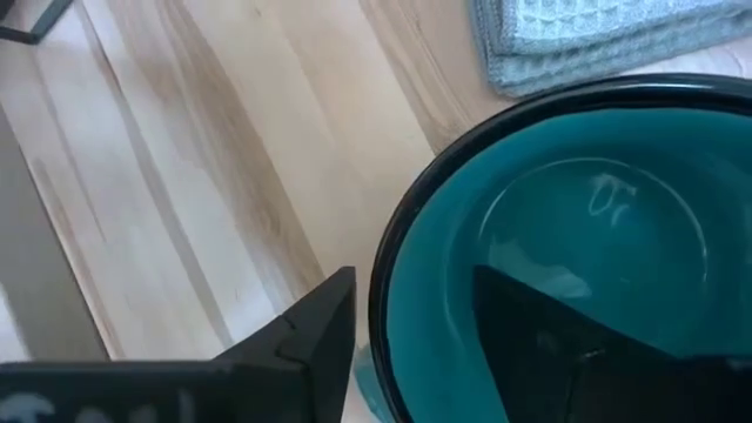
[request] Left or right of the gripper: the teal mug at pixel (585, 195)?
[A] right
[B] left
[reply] [A]
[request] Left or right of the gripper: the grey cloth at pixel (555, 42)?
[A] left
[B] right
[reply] [B]
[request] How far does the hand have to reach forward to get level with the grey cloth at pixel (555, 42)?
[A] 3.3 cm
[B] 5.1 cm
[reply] [B]
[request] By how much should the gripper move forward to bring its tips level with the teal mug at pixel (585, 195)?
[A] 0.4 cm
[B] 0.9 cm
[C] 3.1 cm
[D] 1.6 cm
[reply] [C]
